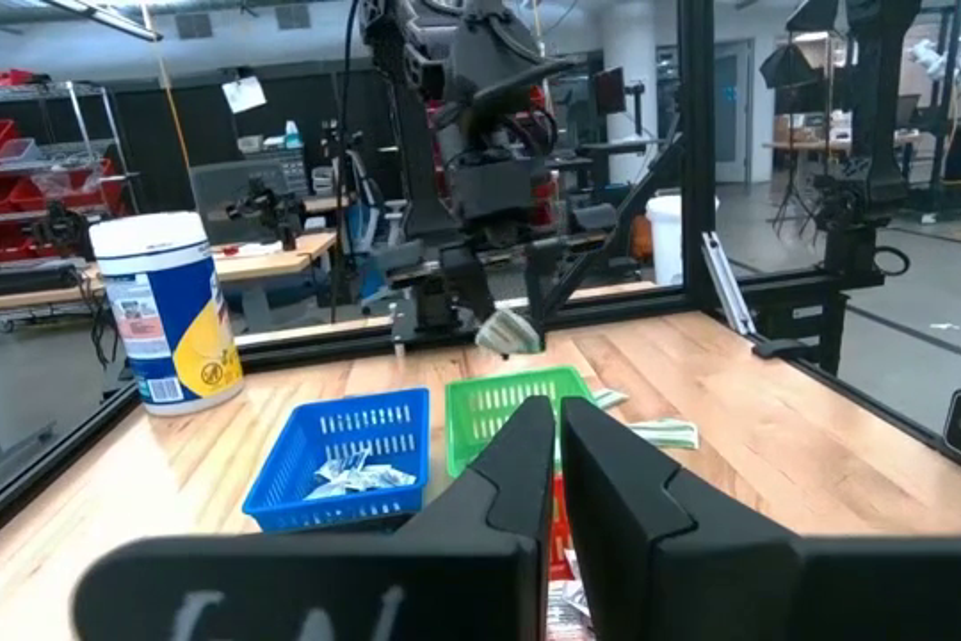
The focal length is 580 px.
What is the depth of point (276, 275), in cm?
169.7
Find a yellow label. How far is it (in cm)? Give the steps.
Location: (207, 355)
Opposite edges: (193, 320), (216, 393)
Size in the image = √((216 − 193)² + (393 − 320)²) = 77 px
True size ≈ 8.3 cm
Distance = focal length × true size / size in the image = 580 × 8.3 / 77 = 62.5 cm
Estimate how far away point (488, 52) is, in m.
0.371
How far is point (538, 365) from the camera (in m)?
0.651
